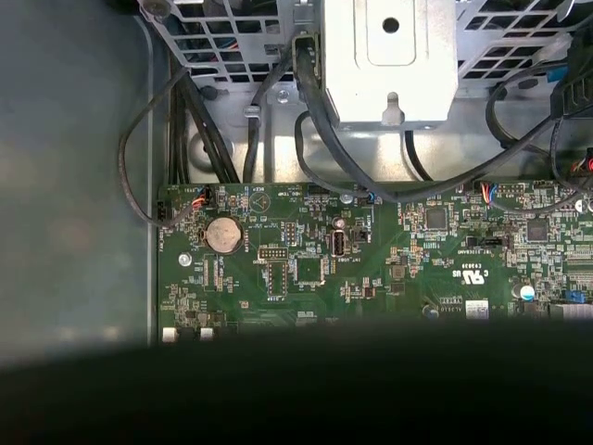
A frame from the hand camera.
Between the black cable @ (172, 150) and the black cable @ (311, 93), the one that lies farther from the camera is the black cable @ (172, 150).
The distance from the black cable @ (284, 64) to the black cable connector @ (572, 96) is 133 mm.
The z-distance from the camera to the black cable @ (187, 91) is 221 mm.
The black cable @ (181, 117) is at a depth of 231 mm.
